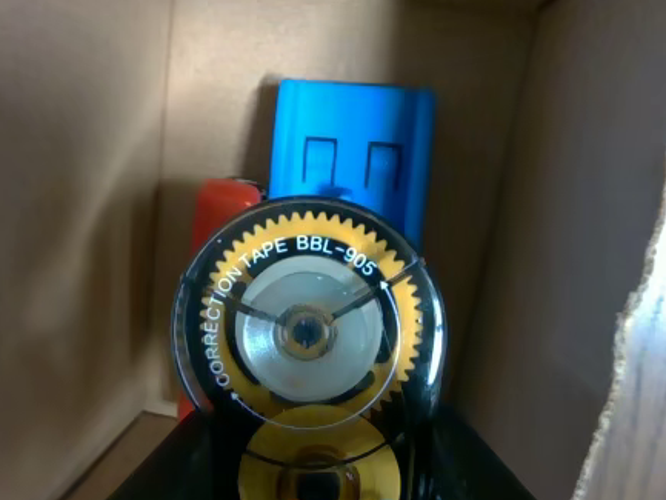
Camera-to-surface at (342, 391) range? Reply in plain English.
I'd say 8.2 centimetres.

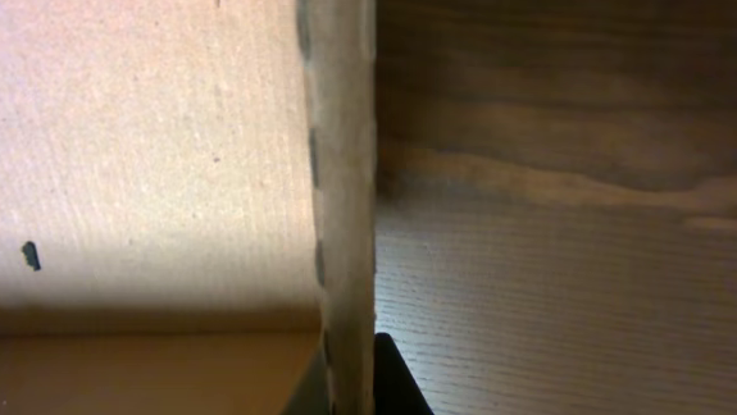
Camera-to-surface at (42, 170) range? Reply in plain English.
I'd say 14.9 centimetres.

